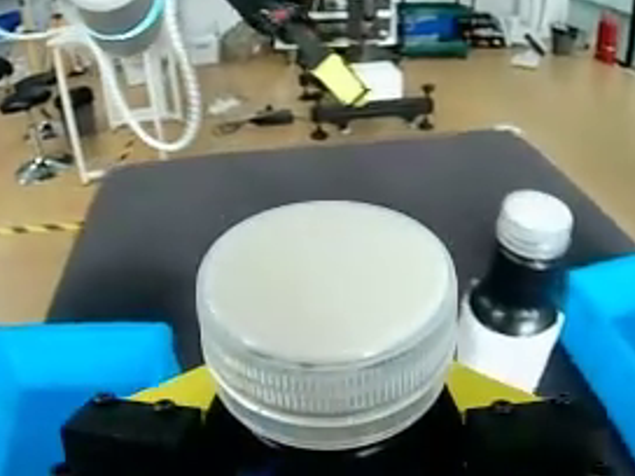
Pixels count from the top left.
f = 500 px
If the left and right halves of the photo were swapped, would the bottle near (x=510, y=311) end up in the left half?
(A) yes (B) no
A
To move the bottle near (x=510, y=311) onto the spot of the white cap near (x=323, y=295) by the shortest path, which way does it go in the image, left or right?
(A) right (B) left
B
